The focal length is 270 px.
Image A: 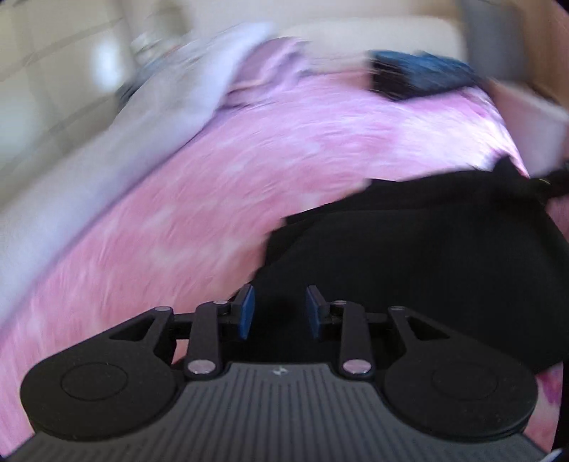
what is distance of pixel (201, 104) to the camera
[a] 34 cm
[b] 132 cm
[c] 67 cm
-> c
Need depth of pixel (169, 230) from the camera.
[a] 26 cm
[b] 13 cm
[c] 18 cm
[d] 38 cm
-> d
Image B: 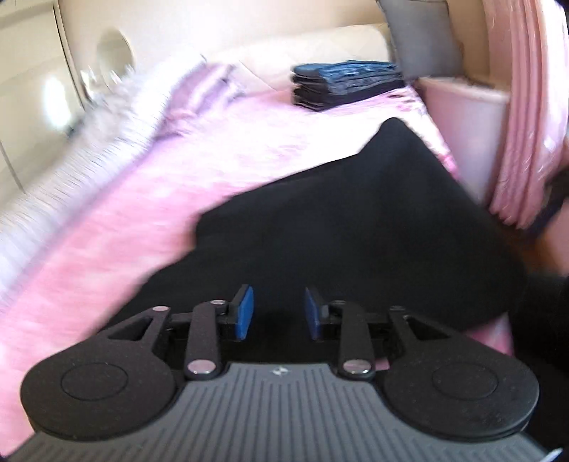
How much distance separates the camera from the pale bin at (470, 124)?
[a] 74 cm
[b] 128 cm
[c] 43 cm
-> a
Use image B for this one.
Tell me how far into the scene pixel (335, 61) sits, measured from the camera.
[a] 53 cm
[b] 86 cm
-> b
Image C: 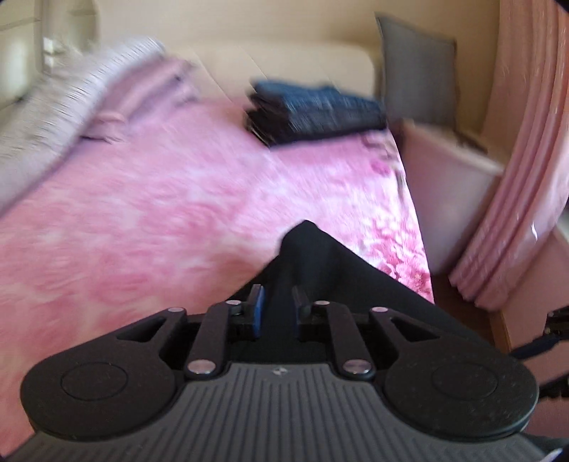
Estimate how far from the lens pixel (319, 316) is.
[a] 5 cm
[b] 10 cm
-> b
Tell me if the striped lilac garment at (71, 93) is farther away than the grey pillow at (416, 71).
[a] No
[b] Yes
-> a
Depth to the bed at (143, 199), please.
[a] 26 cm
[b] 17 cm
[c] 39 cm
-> c
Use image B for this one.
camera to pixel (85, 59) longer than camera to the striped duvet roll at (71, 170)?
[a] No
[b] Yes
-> b
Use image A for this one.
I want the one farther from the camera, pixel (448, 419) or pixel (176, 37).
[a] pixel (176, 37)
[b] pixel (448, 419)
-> a
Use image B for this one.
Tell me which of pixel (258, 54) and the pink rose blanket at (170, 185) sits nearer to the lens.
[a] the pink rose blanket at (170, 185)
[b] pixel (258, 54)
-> a
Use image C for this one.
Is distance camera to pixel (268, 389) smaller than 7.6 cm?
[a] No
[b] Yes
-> b
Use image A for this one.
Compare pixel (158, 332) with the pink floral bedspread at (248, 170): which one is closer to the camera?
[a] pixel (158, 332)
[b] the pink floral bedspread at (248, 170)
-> a
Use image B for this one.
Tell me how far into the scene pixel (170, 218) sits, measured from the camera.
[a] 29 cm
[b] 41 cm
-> b
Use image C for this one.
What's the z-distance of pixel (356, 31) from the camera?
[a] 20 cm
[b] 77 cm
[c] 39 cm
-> b
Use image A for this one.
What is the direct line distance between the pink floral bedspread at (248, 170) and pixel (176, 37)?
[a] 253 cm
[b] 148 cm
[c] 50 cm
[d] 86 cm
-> b
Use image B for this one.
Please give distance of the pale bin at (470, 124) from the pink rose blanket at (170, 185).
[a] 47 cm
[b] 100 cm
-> b
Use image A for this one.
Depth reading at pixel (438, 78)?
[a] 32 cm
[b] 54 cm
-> b
